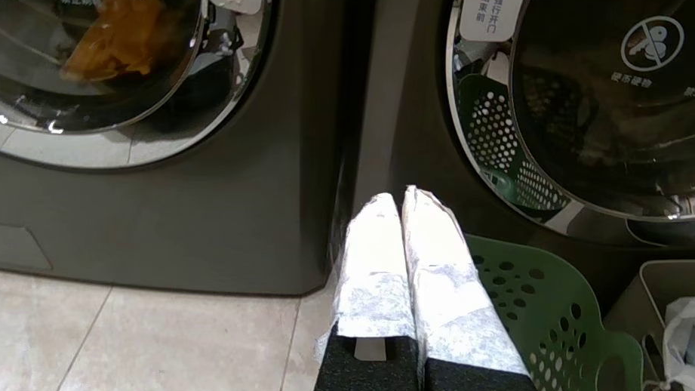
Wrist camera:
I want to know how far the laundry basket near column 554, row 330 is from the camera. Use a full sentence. From the viewpoint of this photo, the laundry basket near column 554, row 330 is 0.630 m away.
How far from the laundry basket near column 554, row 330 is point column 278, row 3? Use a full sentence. The distance separating point column 278, row 3 and the laundry basket near column 554, row 330 is roughly 0.522 m.
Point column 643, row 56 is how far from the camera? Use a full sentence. The camera is separated from point column 643, row 56 by 0.474 m.
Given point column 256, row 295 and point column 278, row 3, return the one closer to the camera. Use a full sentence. Of point column 256, row 295 and point column 278, row 3, the camera is closer to point column 278, row 3.
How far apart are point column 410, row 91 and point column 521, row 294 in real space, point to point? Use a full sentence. The distance separating point column 410, row 91 and point column 521, row 294 is roughly 0.318 m.
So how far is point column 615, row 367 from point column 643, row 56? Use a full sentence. Going straight from point column 615, row 367 to point column 643, row 56 covers 0.312 m.
